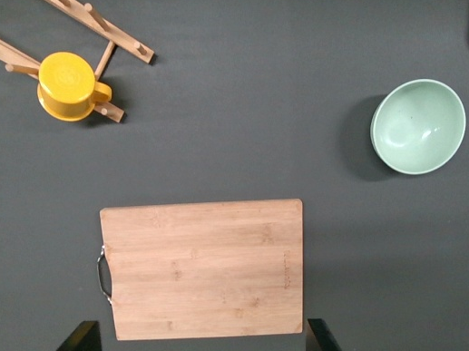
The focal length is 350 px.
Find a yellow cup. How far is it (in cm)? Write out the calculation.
Position in the image: (71, 87)
Edge pixels: (42, 60), (91, 114)
Apparent size = √((91 - 42)² + (114 - 60)²) = 73 px
Actual size ≈ 9.5 cm
Distance = focal length · actual size / apparent size = 350 · 9.5 / 73 = 45.5 cm
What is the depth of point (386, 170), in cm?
57.2
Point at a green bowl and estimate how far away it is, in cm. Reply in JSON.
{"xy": [418, 127], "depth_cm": 54.9}
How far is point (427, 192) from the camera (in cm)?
57.8
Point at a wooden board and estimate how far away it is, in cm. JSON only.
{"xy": [204, 268], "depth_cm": 59.4}
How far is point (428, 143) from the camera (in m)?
0.55
